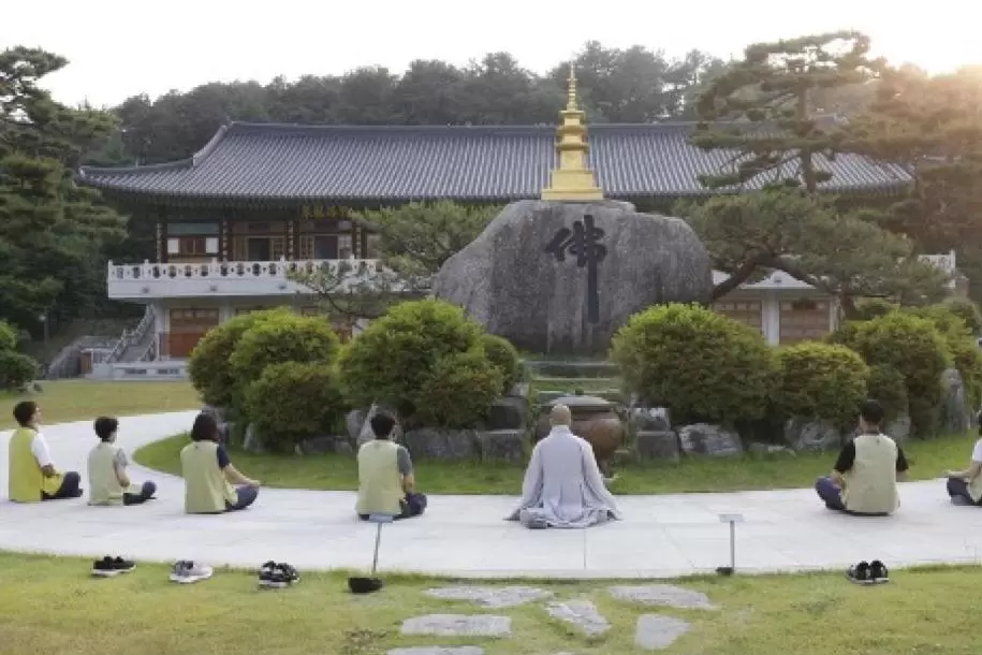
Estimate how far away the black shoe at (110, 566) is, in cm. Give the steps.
Edges: (92, 566), (135, 566)
True size across the line of sight ≈ 28.4 cm
Size in the image = 135 - 92 = 43 px
Focal length ≈ 1050 px
Depth = focal length × true size / size in the image = 1050 × 28.4 / 43 = 693.5 cm
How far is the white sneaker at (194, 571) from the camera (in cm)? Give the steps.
Edges: (170, 572), (213, 571)
True size across the line of sight ≈ 28.1 cm
Size in the image = √((213 - 170)² + (572 - 571)²) = 43 px
Depth = focal length × true size / size in the image = 1050 × 28.1 / 43 = 686.2 cm
